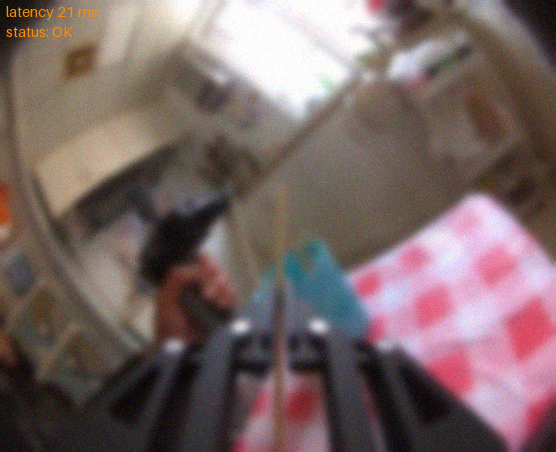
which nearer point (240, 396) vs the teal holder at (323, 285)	The teal holder at (323, 285)
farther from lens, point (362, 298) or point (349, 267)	Point (349, 267)
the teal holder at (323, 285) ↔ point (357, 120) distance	804 mm
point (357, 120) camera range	777 mm
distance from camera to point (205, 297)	205 mm
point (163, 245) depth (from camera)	194 mm
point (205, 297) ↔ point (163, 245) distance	69 mm
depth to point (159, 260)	188 mm
